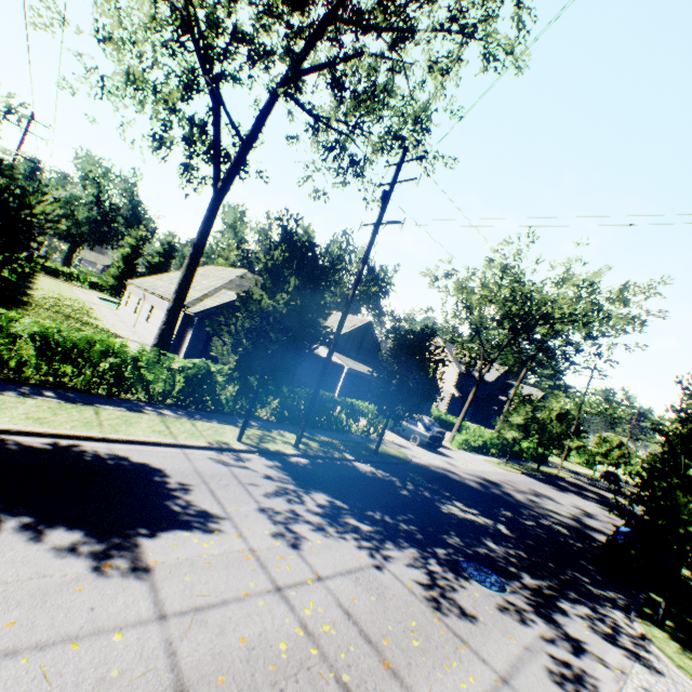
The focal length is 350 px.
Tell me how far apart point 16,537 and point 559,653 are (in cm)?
927

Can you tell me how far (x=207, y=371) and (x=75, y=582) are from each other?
29.1 feet

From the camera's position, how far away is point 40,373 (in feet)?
34.6

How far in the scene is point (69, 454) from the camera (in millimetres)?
7211

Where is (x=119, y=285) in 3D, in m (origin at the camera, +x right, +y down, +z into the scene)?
(-36.46, -9.66, 55.69)

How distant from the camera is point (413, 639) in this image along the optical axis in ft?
18.1

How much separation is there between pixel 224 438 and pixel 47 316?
1701cm

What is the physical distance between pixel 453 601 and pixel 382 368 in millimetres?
10014

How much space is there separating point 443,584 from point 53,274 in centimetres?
6686

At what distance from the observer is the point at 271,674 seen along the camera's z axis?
13.5 ft

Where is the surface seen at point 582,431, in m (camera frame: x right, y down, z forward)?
(25.63, 9.32, 37.53)

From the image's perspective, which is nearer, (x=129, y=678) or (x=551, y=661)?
(x=129, y=678)

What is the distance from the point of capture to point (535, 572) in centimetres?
977

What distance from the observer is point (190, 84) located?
52.8ft

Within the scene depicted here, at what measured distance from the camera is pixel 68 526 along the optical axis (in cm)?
527

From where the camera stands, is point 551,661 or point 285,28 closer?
point 551,661

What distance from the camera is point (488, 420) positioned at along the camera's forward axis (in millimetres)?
58250

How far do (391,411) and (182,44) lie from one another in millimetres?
18736

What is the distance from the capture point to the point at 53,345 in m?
10.6

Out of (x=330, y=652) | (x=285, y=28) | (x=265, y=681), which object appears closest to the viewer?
(x=265, y=681)

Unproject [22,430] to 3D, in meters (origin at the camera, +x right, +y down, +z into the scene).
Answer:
(-6.81, 1.79, 7.28)

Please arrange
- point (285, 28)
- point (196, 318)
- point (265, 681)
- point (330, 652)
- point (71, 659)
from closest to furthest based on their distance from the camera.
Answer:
point (71, 659) → point (265, 681) → point (330, 652) → point (285, 28) → point (196, 318)
